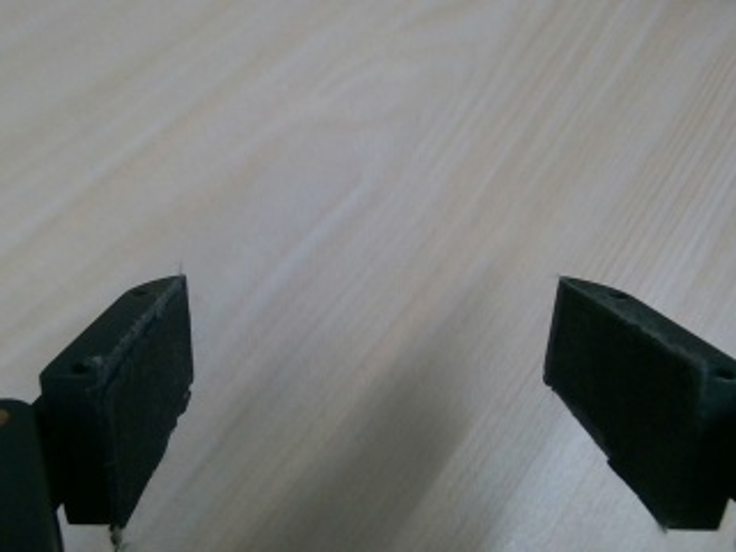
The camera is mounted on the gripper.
Prompt: How long would a straight line from pixel (x=445, y=408) to pixel (x=219, y=258) be in meters? Tell me briefly.
Response: Just about 0.073 meters.

Prompt: How long would a straight line from pixel (x=79, y=238) to pixel (x=408, y=493) be in meters? Tell me briefly.
Response: Just about 0.112 meters.

Prompt: How long would a straight line from pixel (x=251, y=403) to pixel (x=603, y=359) be in meters? Tell me briefly.
Response: Just about 0.081 meters.

